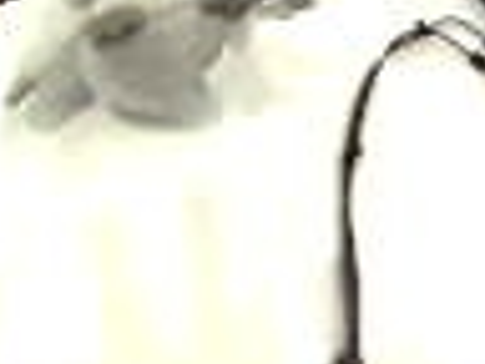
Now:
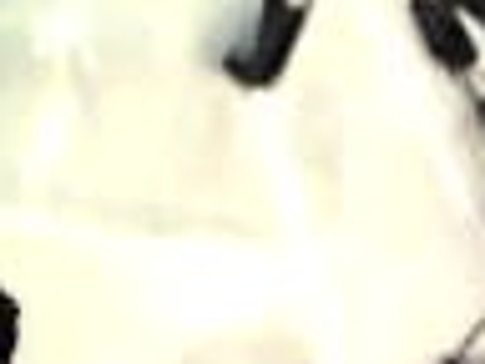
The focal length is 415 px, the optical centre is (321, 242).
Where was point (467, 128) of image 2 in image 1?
out of view
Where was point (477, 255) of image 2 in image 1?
out of view
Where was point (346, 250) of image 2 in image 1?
out of view
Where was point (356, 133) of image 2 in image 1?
out of view
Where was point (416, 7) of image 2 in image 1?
out of view
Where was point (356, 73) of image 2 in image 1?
out of view
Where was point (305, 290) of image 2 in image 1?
out of view
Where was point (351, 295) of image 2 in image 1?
out of view
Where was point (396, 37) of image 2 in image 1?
out of view
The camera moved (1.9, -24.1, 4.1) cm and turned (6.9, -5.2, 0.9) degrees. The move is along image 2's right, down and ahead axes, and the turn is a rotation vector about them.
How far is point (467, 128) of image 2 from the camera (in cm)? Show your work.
In image 1: out of view, so can't triangulate
Depth ≈ 42.2 cm
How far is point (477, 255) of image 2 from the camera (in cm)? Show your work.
In image 1: out of view, so can't triangulate
Depth ≈ 35.3 cm
